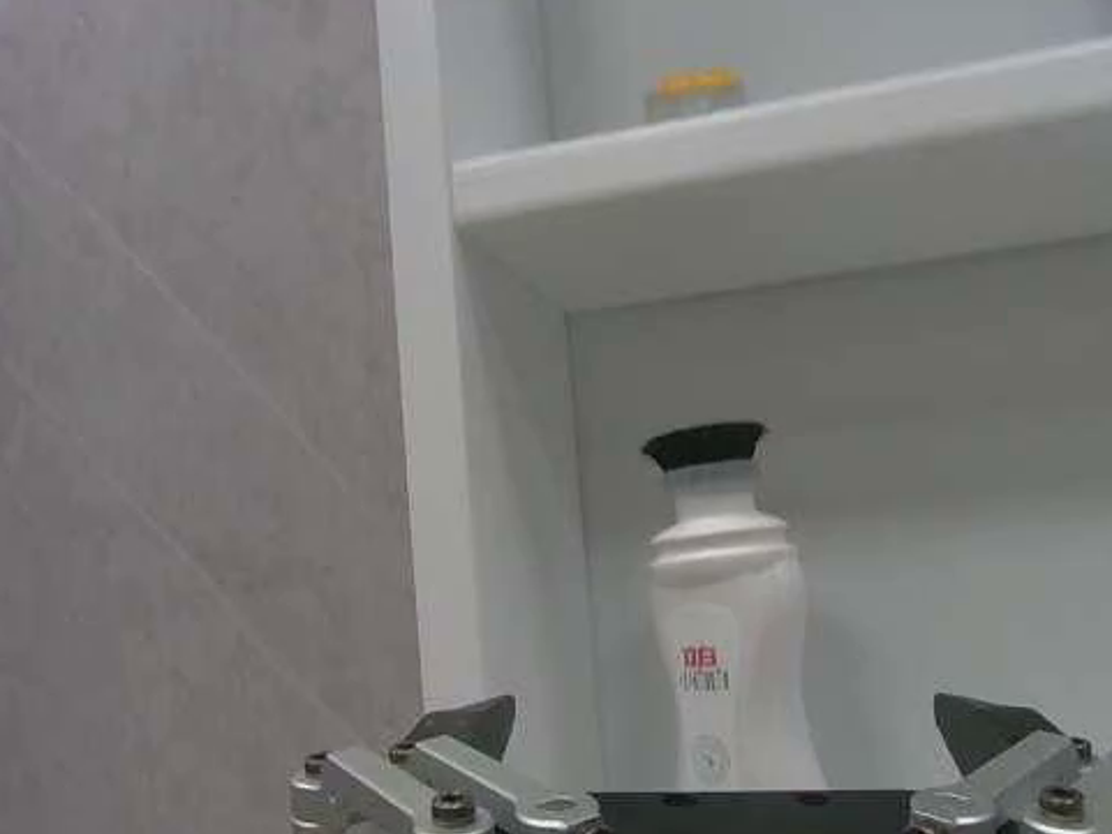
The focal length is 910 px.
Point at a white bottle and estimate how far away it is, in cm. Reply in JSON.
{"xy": [734, 620], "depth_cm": 23.2}
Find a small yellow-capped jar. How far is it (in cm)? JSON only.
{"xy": [692, 95], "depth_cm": 28.7}
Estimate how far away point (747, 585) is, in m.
0.233
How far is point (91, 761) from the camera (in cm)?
36.8
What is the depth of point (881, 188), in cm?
24.4
